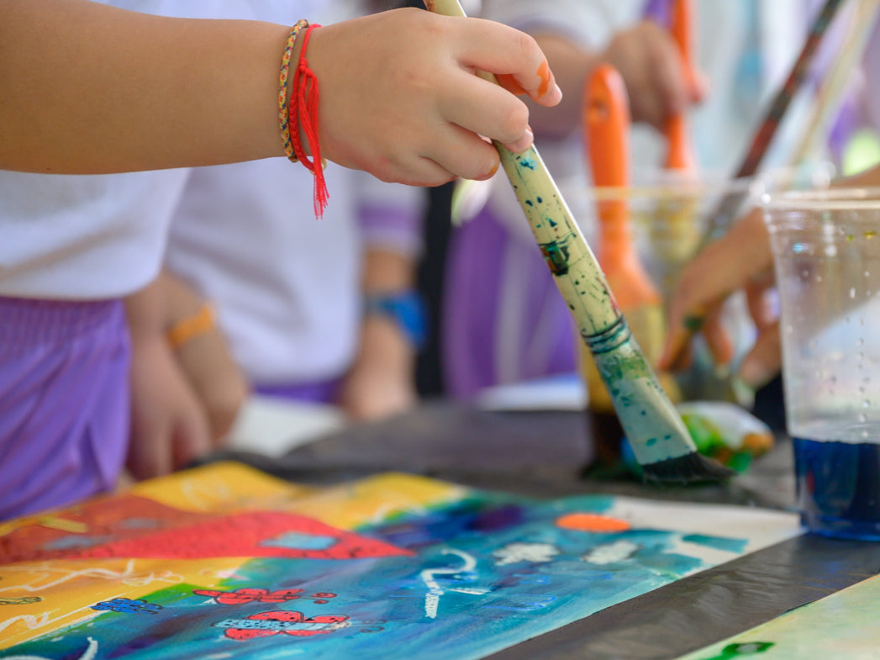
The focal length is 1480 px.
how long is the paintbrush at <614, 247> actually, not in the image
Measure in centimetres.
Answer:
17.3 centimeters
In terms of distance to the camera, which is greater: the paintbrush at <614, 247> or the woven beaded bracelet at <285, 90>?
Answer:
the paintbrush
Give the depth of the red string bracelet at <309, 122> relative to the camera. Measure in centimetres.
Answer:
45.8 centimeters
